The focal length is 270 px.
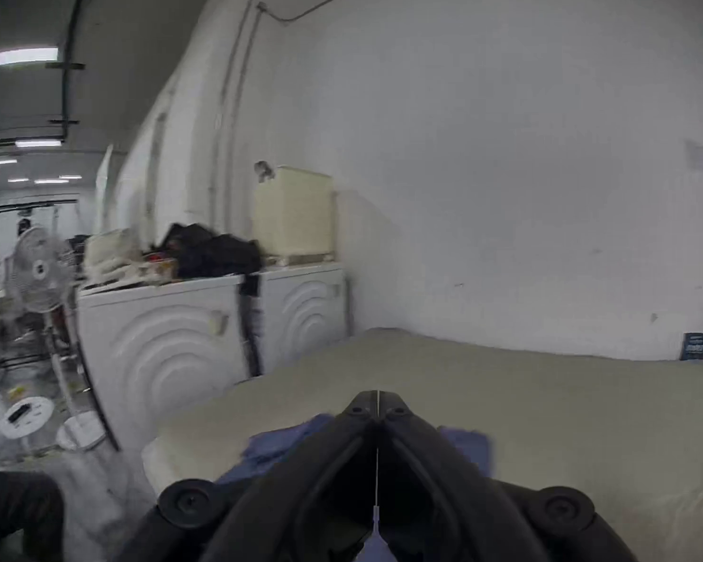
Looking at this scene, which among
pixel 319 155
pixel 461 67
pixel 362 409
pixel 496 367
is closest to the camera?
pixel 362 409

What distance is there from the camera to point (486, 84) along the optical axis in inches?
38.28

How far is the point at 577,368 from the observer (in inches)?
29.79

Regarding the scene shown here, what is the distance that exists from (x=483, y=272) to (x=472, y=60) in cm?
111.5

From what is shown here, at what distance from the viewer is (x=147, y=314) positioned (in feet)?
2.069

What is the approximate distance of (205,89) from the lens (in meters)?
1.457

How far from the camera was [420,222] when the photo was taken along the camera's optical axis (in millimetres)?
1278

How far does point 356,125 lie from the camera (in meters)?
1.419

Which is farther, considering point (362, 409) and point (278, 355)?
point (278, 355)

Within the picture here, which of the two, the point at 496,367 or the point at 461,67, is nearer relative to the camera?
the point at 496,367

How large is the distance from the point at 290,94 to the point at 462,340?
2047 mm

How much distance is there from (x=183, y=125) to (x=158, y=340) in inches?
69.39

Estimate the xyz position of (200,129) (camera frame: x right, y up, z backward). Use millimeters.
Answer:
(-1077, 1040, -1500)

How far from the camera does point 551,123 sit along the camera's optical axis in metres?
0.839

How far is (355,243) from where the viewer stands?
151.6 centimetres

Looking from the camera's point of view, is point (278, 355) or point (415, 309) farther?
point (415, 309)

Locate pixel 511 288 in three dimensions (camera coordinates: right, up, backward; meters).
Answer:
(0.707, -0.032, -1.053)

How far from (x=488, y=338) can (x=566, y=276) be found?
18.18 inches

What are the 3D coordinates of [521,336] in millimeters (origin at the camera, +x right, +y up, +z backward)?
(765, -257, -1036)

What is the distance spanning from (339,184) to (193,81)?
157.2 cm

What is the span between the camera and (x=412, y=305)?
4.428ft

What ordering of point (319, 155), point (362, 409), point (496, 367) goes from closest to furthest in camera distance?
point (362, 409)
point (496, 367)
point (319, 155)

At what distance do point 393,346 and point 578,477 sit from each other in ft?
2.910
